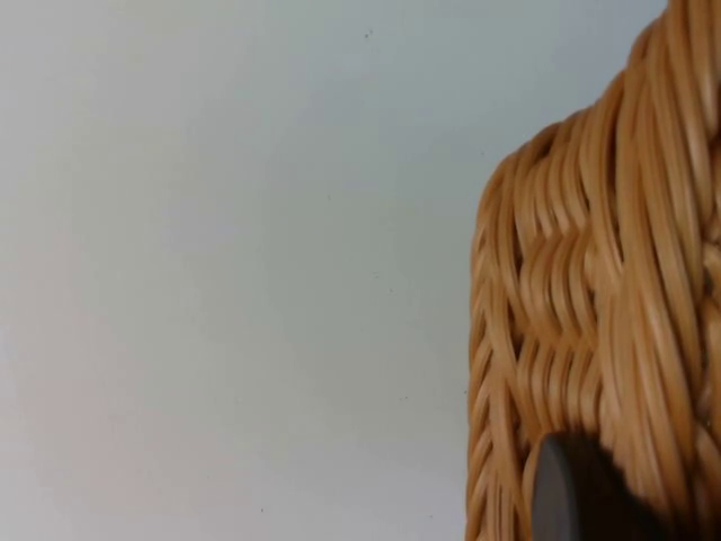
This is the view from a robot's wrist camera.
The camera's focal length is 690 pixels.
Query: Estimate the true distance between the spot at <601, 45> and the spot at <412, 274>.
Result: 0.171 metres
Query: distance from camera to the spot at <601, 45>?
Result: 0.389 metres
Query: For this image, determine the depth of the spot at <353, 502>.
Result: 0.338 metres
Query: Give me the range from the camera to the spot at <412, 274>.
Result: 0.351 metres
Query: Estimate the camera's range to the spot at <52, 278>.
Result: 0.301 metres
